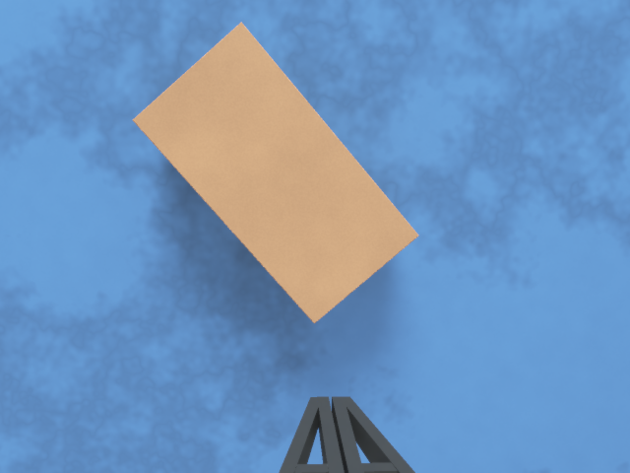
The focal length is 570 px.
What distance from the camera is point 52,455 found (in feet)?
0.920

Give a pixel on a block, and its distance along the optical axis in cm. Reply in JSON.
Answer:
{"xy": [276, 173], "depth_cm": 21.4}

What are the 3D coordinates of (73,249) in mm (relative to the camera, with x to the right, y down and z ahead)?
(-115, 6, 265)

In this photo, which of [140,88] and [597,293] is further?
[597,293]

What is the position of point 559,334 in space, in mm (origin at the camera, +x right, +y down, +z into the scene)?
(123, 49, 289)

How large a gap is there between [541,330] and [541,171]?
0.079m

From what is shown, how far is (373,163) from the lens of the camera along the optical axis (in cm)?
26.9

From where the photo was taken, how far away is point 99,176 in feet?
0.857

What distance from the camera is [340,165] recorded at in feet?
0.707

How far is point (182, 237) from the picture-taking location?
0.880 feet

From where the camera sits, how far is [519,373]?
0.955 feet

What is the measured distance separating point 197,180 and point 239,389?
0.393 ft

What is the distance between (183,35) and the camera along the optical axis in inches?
10.01

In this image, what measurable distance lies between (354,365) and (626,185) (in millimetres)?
158

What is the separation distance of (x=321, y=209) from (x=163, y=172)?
8.8cm

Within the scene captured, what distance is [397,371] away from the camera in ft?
0.939

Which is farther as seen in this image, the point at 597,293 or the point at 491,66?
the point at 597,293
